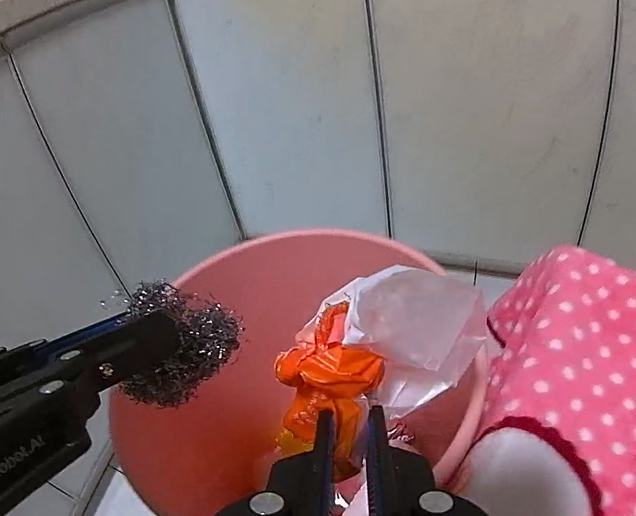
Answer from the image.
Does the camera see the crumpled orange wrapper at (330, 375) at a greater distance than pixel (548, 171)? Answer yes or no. no
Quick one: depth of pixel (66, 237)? 577mm
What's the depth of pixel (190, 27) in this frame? 716mm
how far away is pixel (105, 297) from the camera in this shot 663mm
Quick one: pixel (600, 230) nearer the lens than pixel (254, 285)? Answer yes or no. no
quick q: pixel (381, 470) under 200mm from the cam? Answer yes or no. yes
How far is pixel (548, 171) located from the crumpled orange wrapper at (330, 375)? 710mm
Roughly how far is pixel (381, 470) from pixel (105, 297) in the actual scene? 695mm
